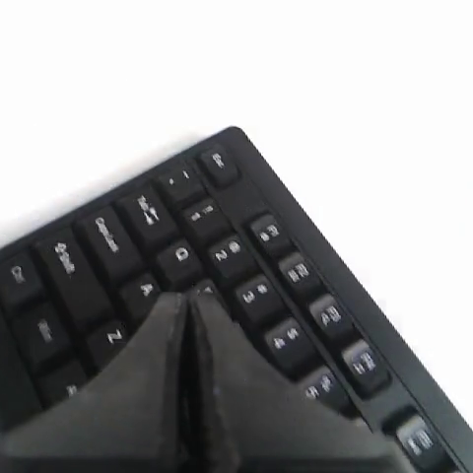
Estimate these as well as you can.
the keyboard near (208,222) side relative to gripper (left/right): right
the keyboard distance along gripper axis: 82mm
fingers-to-keyboard vertical offset, gripper frame: 3mm up
